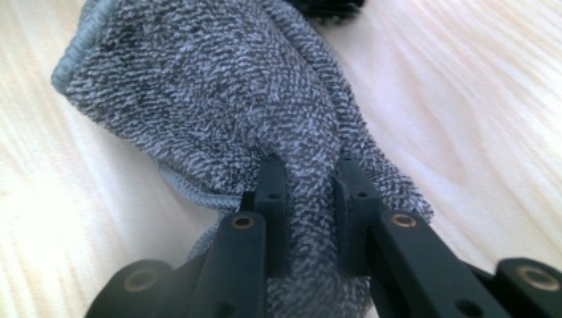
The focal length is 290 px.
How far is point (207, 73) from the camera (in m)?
0.091
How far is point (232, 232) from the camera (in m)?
0.065
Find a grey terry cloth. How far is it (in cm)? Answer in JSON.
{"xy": [206, 76], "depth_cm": 9.1}
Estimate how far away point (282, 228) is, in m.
0.073
